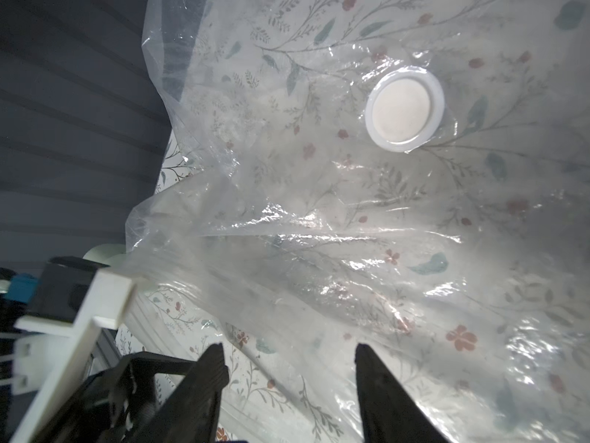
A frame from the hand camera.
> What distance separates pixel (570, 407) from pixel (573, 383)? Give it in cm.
1.3
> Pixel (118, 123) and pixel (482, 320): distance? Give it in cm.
53.5
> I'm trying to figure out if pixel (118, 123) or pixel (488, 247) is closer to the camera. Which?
pixel (488, 247)
